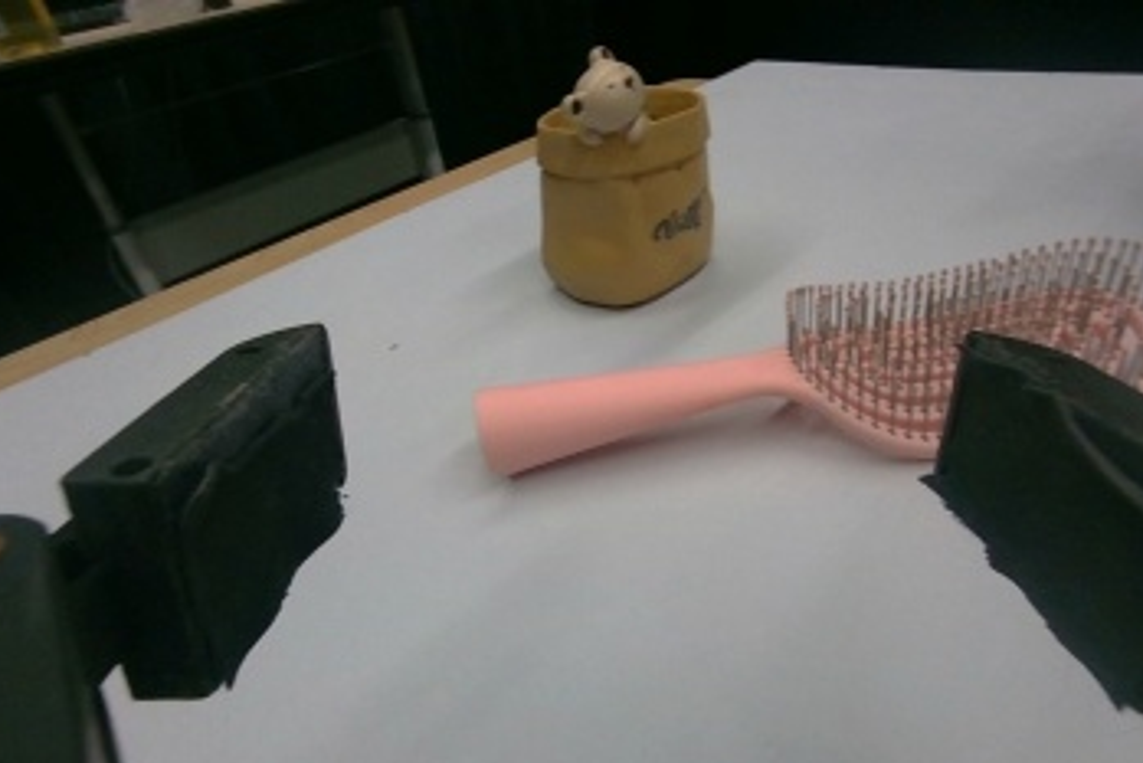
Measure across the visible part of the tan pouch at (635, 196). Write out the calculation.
True span ≈ 7.6 cm
Edge pixels: (543, 200), (710, 193)
Apparent span = √((710 − 543)² + (200 − 193)²) = 167 px
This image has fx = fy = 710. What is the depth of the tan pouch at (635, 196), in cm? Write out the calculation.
Distance = focal length × true span / apparent span = 710 × 7.6 / 167 = 32.3 cm
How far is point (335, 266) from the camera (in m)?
0.413
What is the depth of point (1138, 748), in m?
0.146
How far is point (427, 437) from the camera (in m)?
0.266
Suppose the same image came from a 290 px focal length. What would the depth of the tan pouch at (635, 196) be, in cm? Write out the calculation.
Distance = focal length × true span / apparent span = 290 × 7.6 / 167 = 13.2 cm
